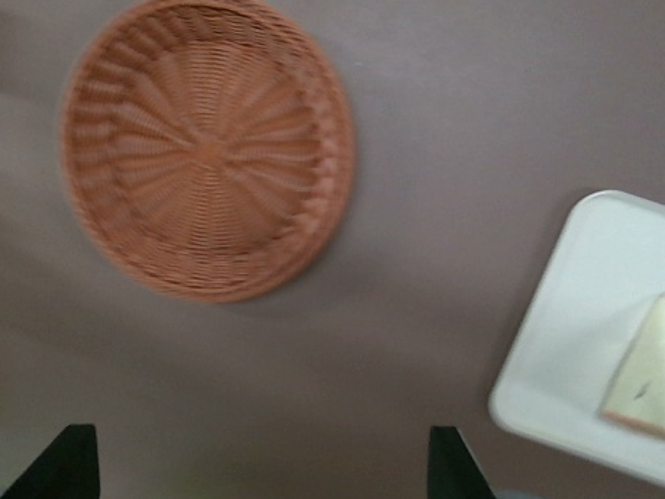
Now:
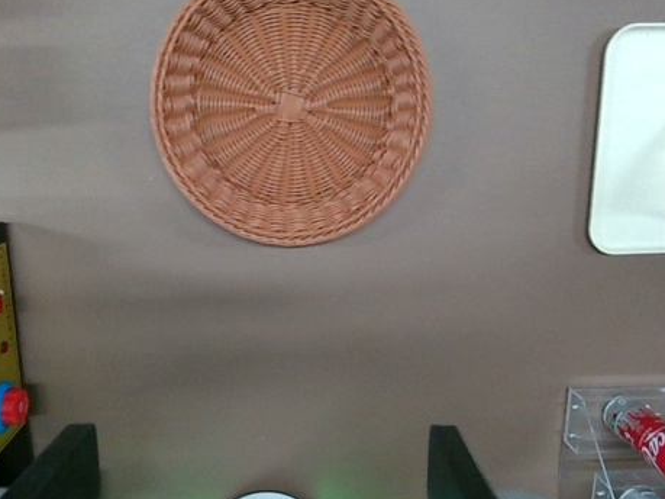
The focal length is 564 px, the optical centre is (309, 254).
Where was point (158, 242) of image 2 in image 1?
[49, 238]
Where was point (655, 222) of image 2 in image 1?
[572, 413]
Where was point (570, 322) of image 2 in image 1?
hidden
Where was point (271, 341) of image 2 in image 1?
[129, 375]
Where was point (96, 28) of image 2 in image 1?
[50, 7]
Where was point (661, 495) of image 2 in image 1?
out of view
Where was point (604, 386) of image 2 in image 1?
out of view
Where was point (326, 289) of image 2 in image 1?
[198, 346]
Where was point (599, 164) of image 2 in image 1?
[527, 328]
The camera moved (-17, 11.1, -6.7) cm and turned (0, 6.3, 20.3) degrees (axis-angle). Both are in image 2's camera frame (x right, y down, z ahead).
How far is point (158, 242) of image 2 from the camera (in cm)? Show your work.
In image 1: (49, 238)
Lens distortion: small
Corrected for the turn = (49, 238) rotated by (0, -6.3, -20.3) degrees = (-18, 345)
Disparity in x = -18 - 158 = -176 px
Pixels from centre = -18 - 309 = -327 px
Depth = (focal length * move right - pixels from centre * move ahead) / disparity = (564 * (-17) - (-327) * (-6.7)) / (-176) = (-9588 - 2190.9) / (-176) = -11778.9 / (-176) = 66.9 cm
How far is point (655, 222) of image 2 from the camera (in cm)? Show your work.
In image 1: (572, 413)
Lens distortion: small
Corrected for the turn = (572, 413) rotated by (0, -6.3, -20.3) degrees = (537, 320)
Disparity in x = 537 - 655 = -118 px
Pixels from centre = 537 - 309 = 228 px
Depth = (focal length * move right - pixels from centre * move ahead) / disparity = (564 * (-17) - 228 * (-6.7)) / (-118) = (-9588 - (-1527.6)) / (-118) = -8060.4 / (-118) = 68.3 cm
